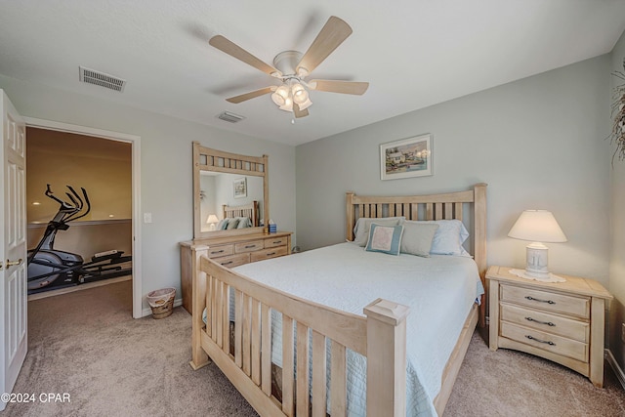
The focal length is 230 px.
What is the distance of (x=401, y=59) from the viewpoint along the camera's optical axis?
190 cm

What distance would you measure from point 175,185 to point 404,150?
3.08m

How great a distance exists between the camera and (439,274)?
5.69 ft

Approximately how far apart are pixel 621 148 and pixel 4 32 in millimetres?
4443

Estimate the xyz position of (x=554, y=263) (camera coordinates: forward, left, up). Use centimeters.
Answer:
(210, -221, -50)

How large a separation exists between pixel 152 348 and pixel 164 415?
0.89m

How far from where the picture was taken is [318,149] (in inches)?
162

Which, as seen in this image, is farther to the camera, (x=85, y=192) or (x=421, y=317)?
(x=85, y=192)

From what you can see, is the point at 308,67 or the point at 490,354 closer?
the point at 308,67

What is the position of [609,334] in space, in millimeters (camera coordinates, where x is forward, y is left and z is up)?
(1839, -2378, -1007)

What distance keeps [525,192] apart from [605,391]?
155 centimetres

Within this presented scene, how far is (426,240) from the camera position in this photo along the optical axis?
2385 millimetres

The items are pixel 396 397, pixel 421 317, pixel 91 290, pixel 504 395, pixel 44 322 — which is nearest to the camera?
pixel 396 397

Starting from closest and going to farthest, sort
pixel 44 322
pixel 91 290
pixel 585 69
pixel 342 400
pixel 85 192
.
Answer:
pixel 342 400, pixel 585 69, pixel 44 322, pixel 91 290, pixel 85 192

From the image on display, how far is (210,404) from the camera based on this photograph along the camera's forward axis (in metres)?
1.49

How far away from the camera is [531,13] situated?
1.46 meters

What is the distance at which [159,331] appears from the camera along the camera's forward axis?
2408 mm

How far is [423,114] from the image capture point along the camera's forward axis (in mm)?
2873

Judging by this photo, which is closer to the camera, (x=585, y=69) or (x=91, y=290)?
(x=585, y=69)

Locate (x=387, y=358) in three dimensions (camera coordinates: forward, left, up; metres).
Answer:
(0.68, -0.22, -0.44)

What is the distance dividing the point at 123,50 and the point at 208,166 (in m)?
1.68

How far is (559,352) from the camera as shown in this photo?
1.75 metres

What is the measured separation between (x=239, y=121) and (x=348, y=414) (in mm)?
3333
